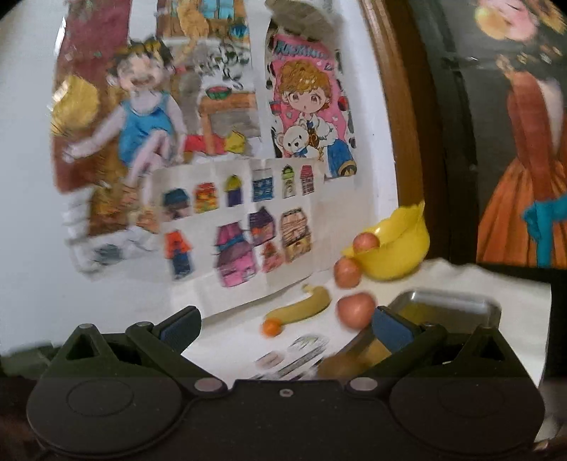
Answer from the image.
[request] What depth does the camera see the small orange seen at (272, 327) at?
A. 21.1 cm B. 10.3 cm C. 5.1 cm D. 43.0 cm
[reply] D
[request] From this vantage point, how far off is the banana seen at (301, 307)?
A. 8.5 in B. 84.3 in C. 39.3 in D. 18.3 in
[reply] D
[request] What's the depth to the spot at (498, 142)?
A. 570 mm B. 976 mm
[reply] A
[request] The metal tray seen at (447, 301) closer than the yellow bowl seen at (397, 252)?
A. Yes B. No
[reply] A
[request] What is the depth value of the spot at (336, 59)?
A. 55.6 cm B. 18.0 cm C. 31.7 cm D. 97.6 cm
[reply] A
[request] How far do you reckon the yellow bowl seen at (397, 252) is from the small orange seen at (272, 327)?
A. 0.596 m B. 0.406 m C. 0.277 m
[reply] C
